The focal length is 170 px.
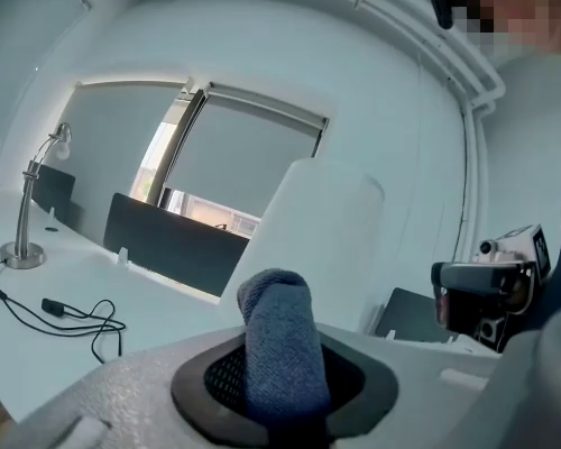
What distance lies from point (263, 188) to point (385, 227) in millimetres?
635

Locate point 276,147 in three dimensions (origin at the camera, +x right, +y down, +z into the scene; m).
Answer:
(-0.022, -0.412, 0.874)

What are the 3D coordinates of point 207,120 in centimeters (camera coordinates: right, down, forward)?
(-41.3, -59.0, 85.1)

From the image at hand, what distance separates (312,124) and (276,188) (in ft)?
1.367

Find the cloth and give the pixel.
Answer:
[281,341]

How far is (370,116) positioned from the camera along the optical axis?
0.742 meters

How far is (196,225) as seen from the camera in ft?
1.859

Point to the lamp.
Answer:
(23, 254)

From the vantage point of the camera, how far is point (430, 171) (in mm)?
779

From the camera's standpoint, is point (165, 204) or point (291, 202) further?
point (165, 204)

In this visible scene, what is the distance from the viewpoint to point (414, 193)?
758 mm

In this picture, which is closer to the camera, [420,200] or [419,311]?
[419,311]

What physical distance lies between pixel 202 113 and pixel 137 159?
43.8cm

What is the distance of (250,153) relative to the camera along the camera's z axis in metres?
0.862

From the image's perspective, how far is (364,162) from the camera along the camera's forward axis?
727 mm

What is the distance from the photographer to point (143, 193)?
80.6 centimetres

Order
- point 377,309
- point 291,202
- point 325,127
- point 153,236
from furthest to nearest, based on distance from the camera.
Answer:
point 325,127, point 377,309, point 153,236, point 291,202

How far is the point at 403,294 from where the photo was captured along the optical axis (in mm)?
608

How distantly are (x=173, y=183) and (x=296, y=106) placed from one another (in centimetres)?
78.6
